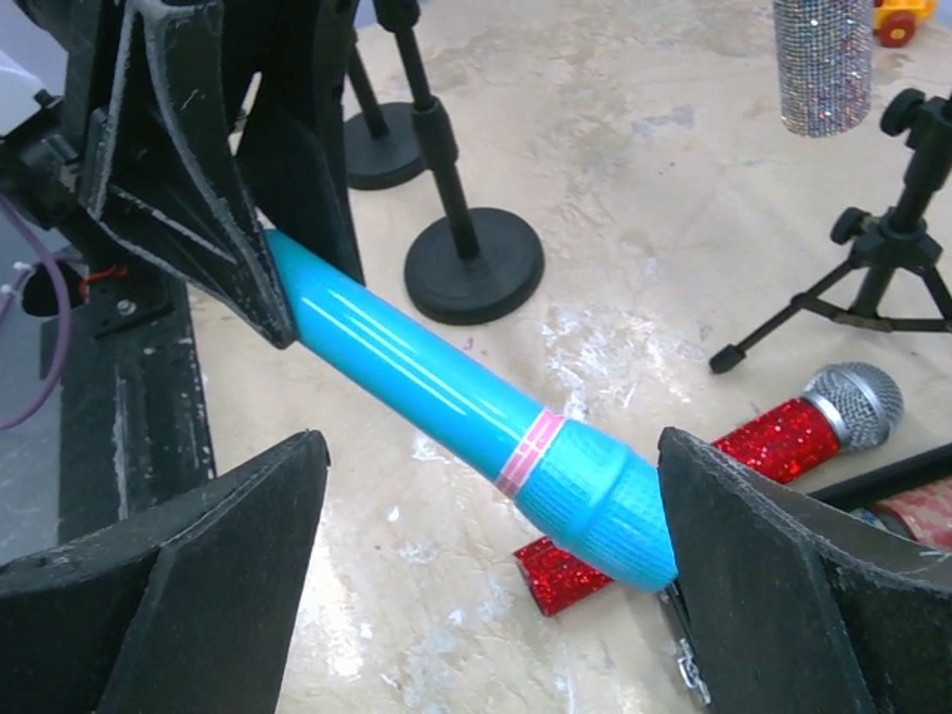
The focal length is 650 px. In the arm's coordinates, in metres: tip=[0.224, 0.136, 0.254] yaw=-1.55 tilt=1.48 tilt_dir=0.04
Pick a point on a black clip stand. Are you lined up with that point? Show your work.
Black clip stand: at (896, 246)
Where the gripper would land, going straight down: (572, 695)
Error right in the picture ≈ 0.193 m
Error up in the picture ≈ 0.187 m
Picture right, in the arm's axes = (cos(yaw), sin(yaw)) = (cos(-1.55), sin(-1.55)) = (0.021, -1.000)
Picture up, in the arm's axes = (-sin(yaw), cos(yaw)) = (1.000, 0.021)
Move = error right × picture right + error up × picture up = 0.193 × (0.021, -1.000) + 0.187 × (1.000, 0.021) = (0.191, -0.189) m
New position = tip + move = (0.224, 0.136) + (0.191, -0.189) = (0.415, -0.053) m
Distance to move = √(0.191² + (-0.189)²) = 0.269 m
Lined up (within 0.02 m)? 0.269 ≥ 0.02, so no
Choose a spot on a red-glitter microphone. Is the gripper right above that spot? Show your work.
Red-glitter microphone: at (838, 420)
Where the gripper would land, going straight down: (572, 695)
Error right in the picture ≈ 0.155 m
Error up in the picture ≈ 0.119 m
Picture right, in the arm's axes = (cos(yaw), sin(yaw)) = (cos(-1.55), sin(-1.55)) = (0.021, -1.000)
Picture up, in the arm's axes = (-sin(yaw), cos(yaw)) = (1.000, 0.021)
Move = error right × picture right + error up × picture up = 0.155 × (0.021, -1.000) + 0.119 × (1.000, 0.021) = (0.122, -0.153) m
New position = tip + move = (0.224, 0.136) + (0.122, -0.153) = (0.346, -0.017) m
Distance to move = √(0.122² + (-0.153)²) = 0.196 m
Lined up (within 0.02 m)? 0.196 ≥ 0.02, so no
